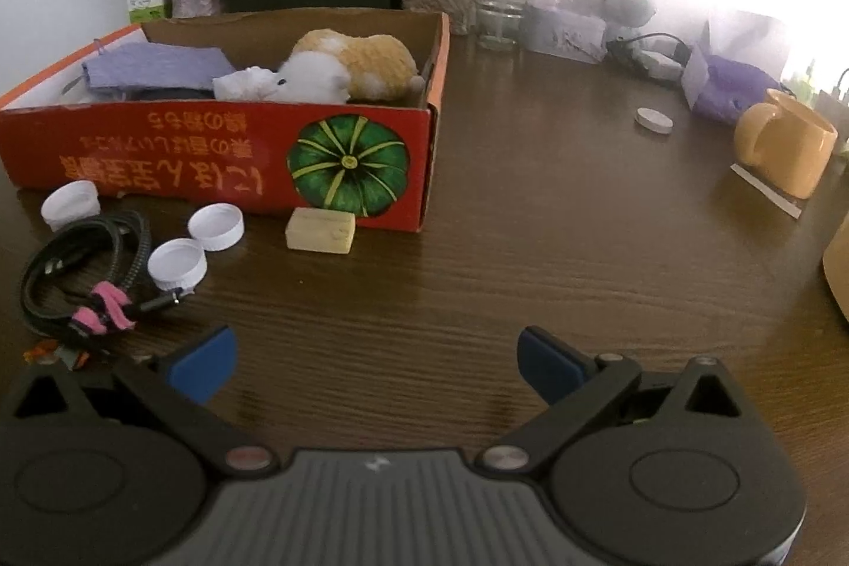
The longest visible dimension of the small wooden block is 34 mm.
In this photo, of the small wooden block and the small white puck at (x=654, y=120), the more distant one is the small white puck.
